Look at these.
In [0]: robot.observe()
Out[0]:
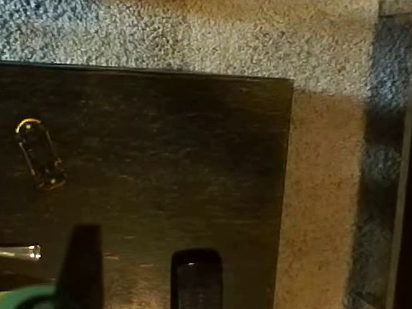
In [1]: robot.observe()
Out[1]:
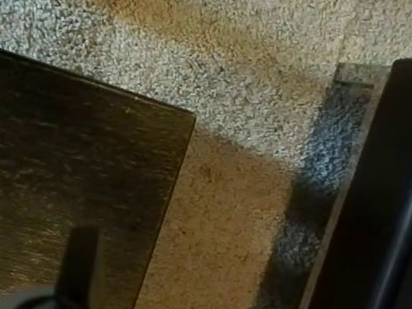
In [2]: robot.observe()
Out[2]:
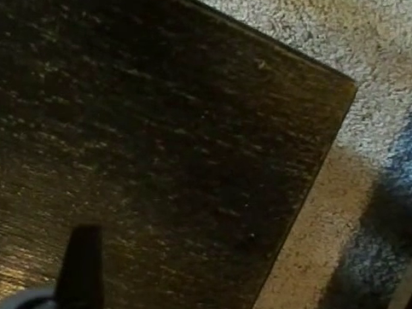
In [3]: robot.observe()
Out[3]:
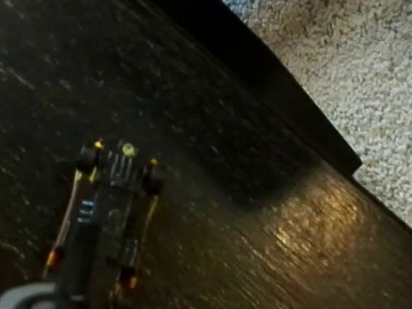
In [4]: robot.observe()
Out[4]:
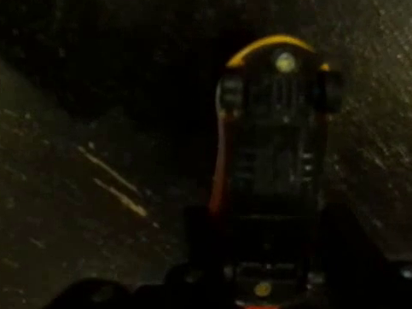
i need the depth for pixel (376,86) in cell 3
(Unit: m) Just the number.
0.756
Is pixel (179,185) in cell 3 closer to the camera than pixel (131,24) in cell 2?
Yes
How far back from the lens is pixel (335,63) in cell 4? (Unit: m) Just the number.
0.184
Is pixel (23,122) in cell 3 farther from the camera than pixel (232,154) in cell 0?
No
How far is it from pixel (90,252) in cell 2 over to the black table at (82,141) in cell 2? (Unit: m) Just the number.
0.161
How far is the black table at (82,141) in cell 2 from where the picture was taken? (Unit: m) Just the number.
0.293
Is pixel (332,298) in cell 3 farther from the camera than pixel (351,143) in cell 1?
No
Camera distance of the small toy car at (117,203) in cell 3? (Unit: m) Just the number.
0.215
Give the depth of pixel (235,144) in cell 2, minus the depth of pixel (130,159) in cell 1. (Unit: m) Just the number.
-0.172
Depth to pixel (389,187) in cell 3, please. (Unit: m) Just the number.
0.727
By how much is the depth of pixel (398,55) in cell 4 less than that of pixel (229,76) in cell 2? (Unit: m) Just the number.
0.117
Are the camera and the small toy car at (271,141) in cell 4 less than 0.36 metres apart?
Yes
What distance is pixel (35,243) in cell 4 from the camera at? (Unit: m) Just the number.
0.182
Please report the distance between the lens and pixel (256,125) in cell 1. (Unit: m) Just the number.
0.965
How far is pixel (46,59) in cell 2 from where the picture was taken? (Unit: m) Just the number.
0.280
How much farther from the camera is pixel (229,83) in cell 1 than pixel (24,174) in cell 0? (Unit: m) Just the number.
0.318
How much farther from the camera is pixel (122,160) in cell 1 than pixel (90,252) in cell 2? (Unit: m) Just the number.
0.349
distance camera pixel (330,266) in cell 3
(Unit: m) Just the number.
0.241
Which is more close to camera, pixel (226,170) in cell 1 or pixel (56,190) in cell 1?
pixel (56,190) in cell 1
